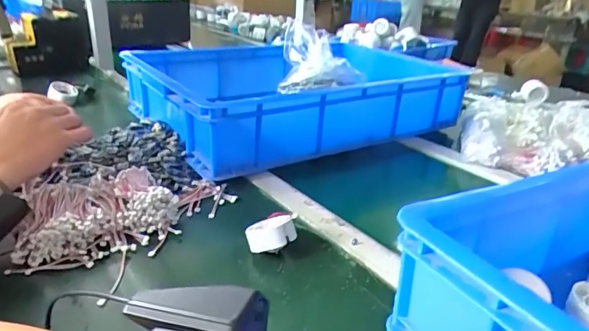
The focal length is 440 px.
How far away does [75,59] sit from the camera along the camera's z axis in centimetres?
120.4

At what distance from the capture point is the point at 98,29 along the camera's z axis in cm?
122.9

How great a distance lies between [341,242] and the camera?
1.709 ft

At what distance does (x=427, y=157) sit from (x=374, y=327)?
47.7cm

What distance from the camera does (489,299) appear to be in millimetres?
278

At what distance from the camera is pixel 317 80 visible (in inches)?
36.05

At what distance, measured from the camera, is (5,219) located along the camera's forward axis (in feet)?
1.453

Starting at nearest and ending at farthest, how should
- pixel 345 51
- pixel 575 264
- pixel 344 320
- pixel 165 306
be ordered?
pixel 165 306 → pixel 344 320 → pixel 575 264 → pixel 345 51

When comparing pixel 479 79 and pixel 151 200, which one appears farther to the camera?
pixel 479 79

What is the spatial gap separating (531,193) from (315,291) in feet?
0.741

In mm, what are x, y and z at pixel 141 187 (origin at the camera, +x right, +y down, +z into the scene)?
(-195, 28, 558)

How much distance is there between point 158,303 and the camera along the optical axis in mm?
222

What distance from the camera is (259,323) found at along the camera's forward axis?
0.214 meters

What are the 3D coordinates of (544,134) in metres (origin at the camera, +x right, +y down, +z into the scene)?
(0.440, -0.055, 0.767)

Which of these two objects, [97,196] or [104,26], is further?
[104,26]

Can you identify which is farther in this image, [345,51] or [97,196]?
[345,51]

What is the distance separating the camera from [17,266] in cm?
47.6

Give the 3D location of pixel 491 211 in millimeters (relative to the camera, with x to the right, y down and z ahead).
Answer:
(170, 40, 378)

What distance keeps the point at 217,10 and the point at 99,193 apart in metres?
2.076

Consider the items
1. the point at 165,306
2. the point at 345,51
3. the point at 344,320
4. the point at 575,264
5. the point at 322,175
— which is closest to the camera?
the point at 165,306

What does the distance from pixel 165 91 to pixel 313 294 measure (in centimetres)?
40.5

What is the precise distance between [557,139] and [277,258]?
1.741ft

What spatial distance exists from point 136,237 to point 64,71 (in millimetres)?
863
